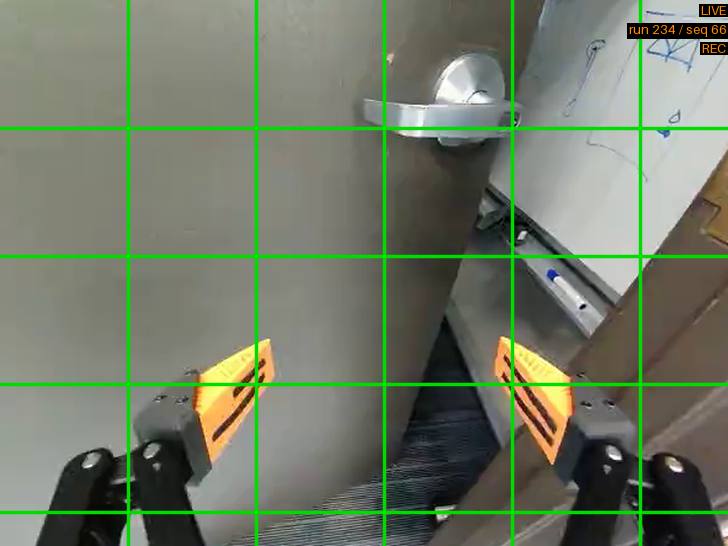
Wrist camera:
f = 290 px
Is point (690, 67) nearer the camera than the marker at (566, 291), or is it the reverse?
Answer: point (690, 67)
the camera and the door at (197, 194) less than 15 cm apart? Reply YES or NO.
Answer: NO
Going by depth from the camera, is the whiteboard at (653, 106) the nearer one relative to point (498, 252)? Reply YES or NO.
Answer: YES
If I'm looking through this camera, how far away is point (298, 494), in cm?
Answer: 73.0
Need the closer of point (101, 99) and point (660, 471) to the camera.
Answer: point (660, 471)
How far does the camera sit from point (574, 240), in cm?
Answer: 64.8
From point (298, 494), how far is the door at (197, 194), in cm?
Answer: 77.8
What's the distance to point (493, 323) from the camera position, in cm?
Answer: 104.5
